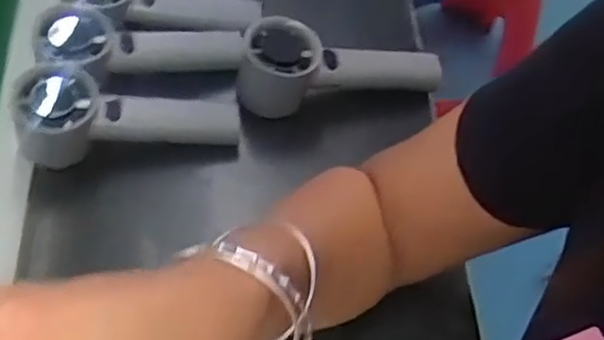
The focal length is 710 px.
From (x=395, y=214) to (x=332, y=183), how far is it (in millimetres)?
40

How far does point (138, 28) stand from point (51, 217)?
0.531 feet

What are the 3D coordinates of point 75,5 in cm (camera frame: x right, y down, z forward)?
(-16.6, -12.1, 51.0)

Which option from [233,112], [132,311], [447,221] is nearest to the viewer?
[132,311]

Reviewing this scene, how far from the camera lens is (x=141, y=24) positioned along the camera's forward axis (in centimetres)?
54.6

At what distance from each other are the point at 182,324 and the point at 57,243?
29.9 cm

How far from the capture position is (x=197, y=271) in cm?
24.7

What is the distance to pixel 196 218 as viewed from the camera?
0.514 meters

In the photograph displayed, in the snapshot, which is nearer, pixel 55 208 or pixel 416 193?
pixel 416 193

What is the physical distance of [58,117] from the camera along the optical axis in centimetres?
47.3

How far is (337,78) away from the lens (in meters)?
0.530

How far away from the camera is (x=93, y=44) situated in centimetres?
50.6

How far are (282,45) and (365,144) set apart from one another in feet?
0.366

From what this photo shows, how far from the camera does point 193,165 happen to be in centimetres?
52.4

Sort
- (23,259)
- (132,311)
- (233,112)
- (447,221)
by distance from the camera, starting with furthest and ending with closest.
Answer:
1. (233,112)
2. (23,259)
3. (447,221)
4. (132,311)

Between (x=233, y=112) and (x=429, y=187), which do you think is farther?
(x=233, y=112)

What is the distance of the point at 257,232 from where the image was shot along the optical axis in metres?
0.326

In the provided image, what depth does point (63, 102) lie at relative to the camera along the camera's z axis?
477 millimetres

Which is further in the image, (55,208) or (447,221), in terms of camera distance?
(55,208)

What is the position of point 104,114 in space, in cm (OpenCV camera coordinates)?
(-13.9, -3.9, 49.0)

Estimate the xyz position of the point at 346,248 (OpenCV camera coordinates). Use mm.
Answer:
(24, 42, 381)

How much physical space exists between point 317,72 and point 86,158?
7.04 inches

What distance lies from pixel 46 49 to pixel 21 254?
14.3 centimetres
